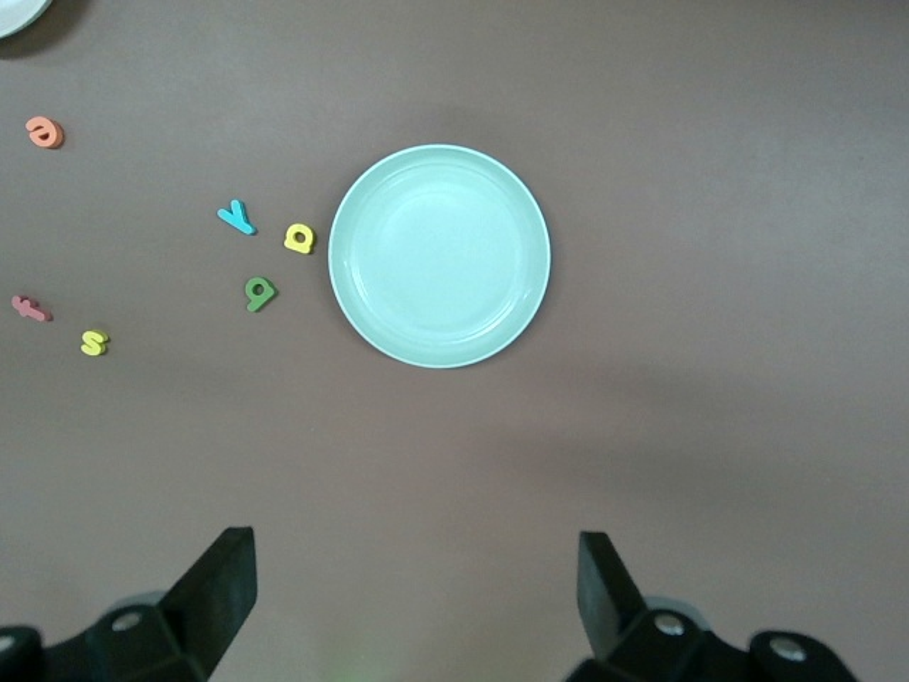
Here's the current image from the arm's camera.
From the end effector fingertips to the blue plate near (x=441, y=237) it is 0.378m.
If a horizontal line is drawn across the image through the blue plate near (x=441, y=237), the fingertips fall below it.
